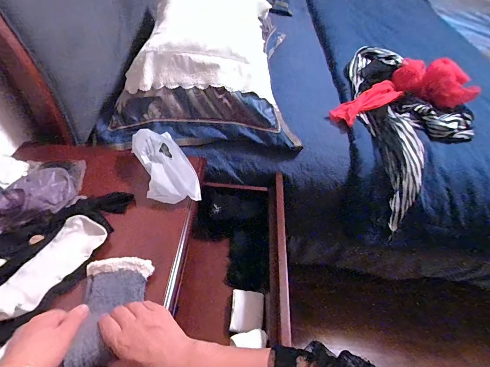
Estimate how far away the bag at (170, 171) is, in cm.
65.6
